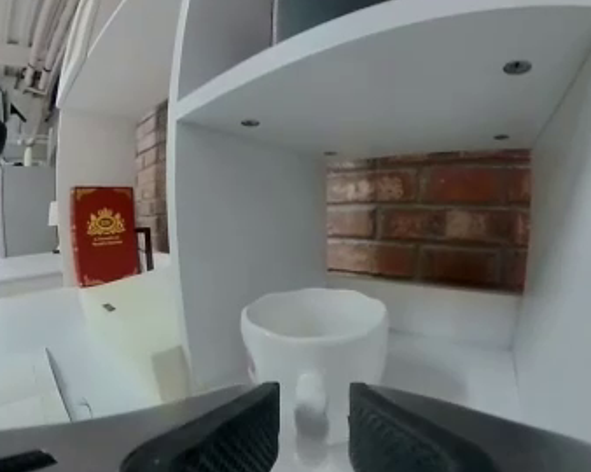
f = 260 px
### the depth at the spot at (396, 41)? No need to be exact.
That's 10 centimetres.

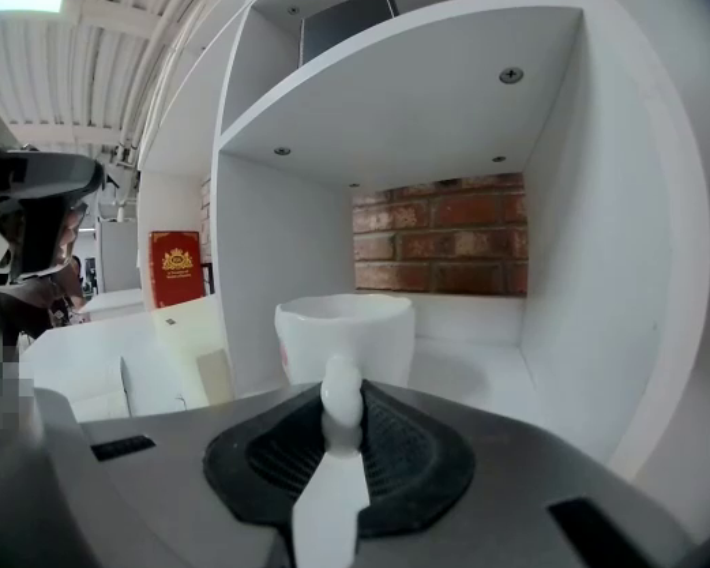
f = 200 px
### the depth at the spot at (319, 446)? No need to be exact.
That's 9 centimetres.

